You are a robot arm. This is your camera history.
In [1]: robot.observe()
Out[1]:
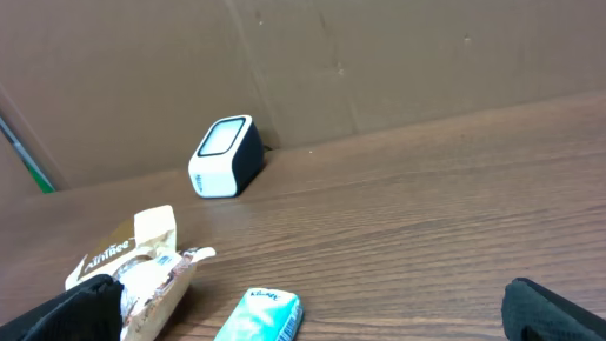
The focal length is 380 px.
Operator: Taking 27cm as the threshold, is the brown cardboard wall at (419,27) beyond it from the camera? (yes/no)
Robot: yes
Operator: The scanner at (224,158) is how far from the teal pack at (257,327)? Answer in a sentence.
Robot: From the teal pack at (257,327) to the scanner at (224,158) it is 32.0cm.
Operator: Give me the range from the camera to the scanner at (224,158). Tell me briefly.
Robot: The camera depth at the scanner at (224,158) is 58.3cm.
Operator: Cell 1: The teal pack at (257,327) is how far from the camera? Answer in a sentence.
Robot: The distance from the camera to the teal pack at (257,327) is 30.8cm.
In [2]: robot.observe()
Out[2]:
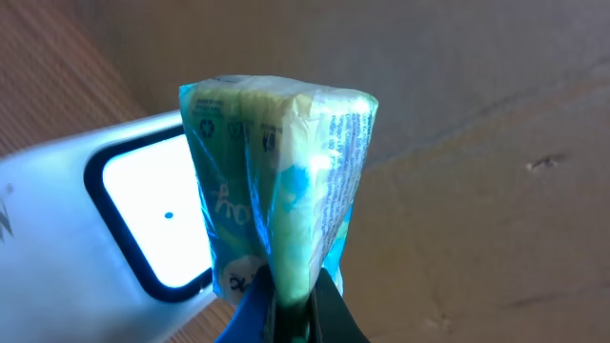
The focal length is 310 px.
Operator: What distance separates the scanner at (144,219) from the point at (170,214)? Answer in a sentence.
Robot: The estimated distance from the point at (170,214) to the scanner at (144,219) is 1.1cm.
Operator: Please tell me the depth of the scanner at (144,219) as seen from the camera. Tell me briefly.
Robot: The scanner at (144,219) appears at a camera distance of 12.8cm.
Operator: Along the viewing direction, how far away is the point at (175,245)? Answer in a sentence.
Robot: In this image, the depth of the point at (175,245) is roughly 13.3cm.
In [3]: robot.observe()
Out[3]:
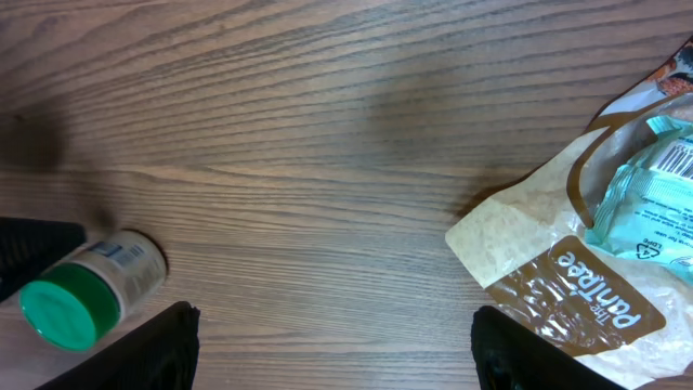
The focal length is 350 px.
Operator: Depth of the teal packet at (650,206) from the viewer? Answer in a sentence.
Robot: The camera sees the teal packet at (650,206) at a depth of 17.5cm.
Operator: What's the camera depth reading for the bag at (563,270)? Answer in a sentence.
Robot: The photo places the bag at (563,270) at a depth of 20.5cm.
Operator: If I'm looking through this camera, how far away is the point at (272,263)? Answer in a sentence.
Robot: Along the camera's viewing axis, the point at (272,263) is 30.8cm out.
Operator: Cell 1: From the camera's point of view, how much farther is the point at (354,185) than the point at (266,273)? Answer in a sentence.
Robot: From the viewpoint, the point at (354,185) is farther than the point at (266,273) by approximately 9.7cm.
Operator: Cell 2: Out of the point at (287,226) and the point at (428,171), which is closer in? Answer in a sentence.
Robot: Of the two, the point at (287,226) and the point at (428,171), the one nearest the camera is the point at (287,226).
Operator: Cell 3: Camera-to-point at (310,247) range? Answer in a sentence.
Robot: The point at (310,247) has a depth from the camera of 29.3cm.
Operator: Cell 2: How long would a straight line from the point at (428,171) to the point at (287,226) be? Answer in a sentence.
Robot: The vector from the point at (428,171) to the point at (287,226) has a length of 16.8cm.
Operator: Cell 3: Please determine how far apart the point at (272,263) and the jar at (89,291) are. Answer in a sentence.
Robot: The straight-line distance between the point at (272,263) and the jar at (89,291) is 13.5cm.
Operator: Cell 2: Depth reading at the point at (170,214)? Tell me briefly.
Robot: The camera depth at the point at (170,214) is 13.6cm.
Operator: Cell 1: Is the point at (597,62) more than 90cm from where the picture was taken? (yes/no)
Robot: no
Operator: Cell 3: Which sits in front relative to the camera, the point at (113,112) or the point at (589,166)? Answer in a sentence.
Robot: Of the point at (589,166) and the point at (113,112), the one nearer the lens is the point at (589,166).
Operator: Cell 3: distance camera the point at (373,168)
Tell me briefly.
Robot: From the lens, the point at (373,168) is about 25.7cm away.
